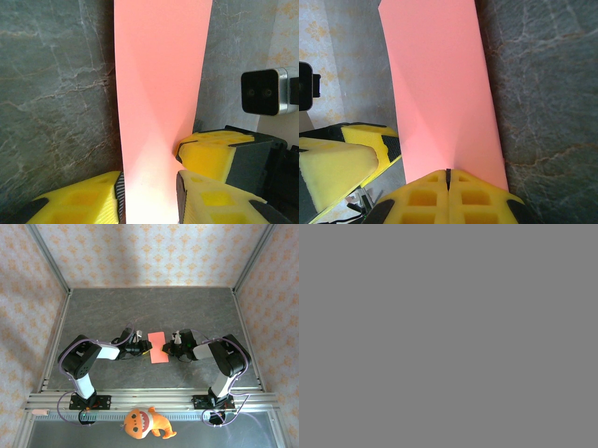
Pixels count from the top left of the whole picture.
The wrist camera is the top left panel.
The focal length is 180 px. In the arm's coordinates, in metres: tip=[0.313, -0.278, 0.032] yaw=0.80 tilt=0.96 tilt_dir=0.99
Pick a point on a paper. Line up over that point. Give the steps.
Paper: at (158, 84)
Where the gripper would land: (123, 168)
Error right in the image ≈ 0.034 m
Error up in the image ≈ 0.043 m
Image right, in the arm's axes = (cos(yaw), sin(yaw)) = (cos(0.80), sin(0.80)) = (0.697, 0.717)
Image up, in the arm's axes = (-sin(yaw), cos(yaw)) = (-0.717, 0.697)
Move = error right × image right + error up × image up = 0.034 × (0.697, 0.717) + 0.043 × (-0.717, 0.697) = (-0.007, 0.054) m
Target = tip + move = (0.313, -0.278) + (-0.007, 0.054) = (0.306, -0.224) m
Distance to move = √((-0.007)² + 0.054²) = 0.054 m
Lined up before the move (within 0.02 m)? 0.054 ≥ 0.02, so no
